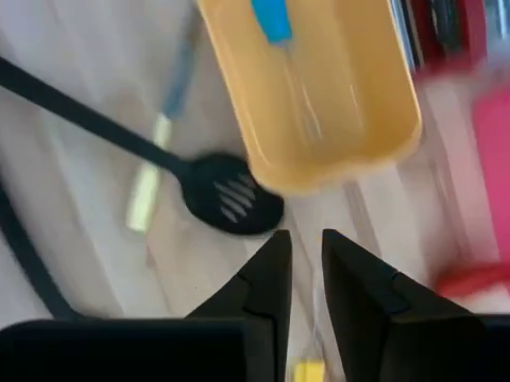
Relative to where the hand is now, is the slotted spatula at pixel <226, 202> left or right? Left.
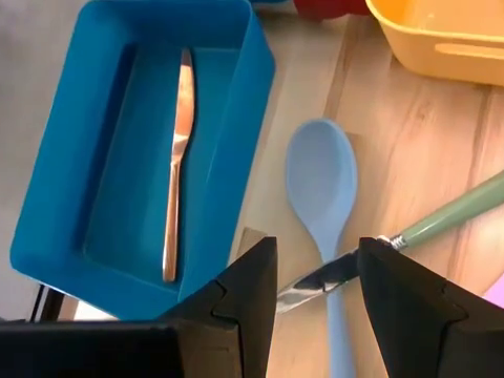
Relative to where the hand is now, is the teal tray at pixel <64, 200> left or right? Left.
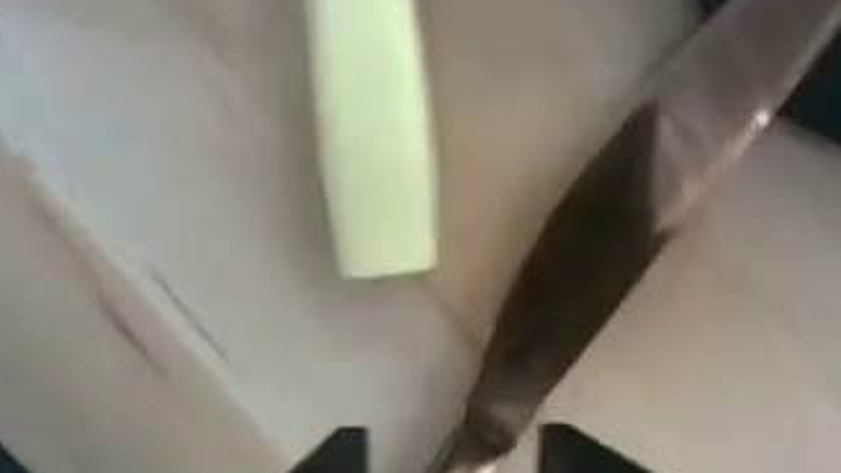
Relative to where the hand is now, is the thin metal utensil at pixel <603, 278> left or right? Right.
